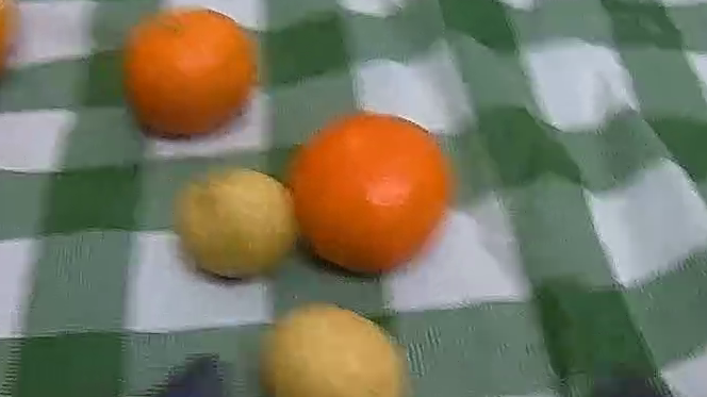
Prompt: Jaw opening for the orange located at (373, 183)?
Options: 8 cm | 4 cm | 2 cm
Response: 4 cm

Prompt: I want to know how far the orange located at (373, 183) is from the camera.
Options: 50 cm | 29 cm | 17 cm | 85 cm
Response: 17 cm

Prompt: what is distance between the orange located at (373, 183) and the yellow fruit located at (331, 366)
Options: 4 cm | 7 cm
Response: 4 cm

